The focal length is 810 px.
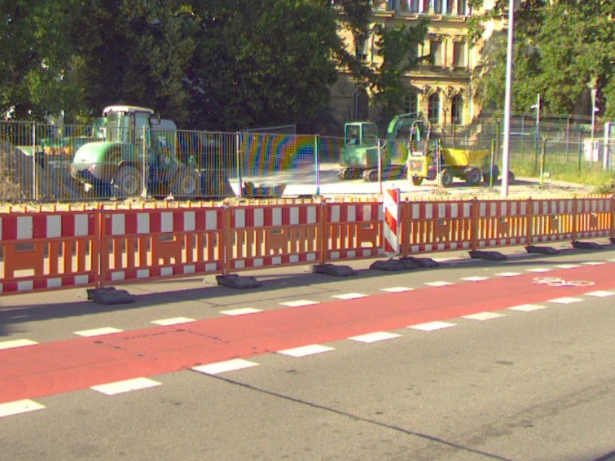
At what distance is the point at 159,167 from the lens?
2371 cm

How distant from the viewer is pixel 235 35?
157ft

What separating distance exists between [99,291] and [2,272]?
1.89 m

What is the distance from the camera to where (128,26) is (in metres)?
42.2

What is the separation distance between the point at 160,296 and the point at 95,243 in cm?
443

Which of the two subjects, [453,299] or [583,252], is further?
[583,252]

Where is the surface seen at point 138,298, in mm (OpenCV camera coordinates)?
(-1972, 781, 9375)

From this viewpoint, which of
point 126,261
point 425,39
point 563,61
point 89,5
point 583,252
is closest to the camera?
point 126,261

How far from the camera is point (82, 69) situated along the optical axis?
45.9 meters

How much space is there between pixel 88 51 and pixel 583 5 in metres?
34.8

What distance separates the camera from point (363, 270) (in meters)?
12.9

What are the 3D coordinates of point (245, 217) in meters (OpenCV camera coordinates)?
(-0.89, -0.17, 11.58)

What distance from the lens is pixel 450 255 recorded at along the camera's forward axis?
1557cm

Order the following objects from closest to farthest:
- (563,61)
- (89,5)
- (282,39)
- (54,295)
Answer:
(54,295) < (89,5) < (282,39) < (563,61)

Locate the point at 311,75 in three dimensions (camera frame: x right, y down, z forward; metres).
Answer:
(0.15, -8.30, 45.72)

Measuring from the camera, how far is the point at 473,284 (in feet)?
38.5

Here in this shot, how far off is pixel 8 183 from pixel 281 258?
9287 millimetres

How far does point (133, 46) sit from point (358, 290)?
1393 inches

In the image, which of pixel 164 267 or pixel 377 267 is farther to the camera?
pixel 377 267

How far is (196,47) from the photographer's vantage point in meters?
44.6

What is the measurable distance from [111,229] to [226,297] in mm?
1610

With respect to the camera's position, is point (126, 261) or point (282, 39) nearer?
point (126, 261)

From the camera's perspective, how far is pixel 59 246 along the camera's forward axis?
13.0 m
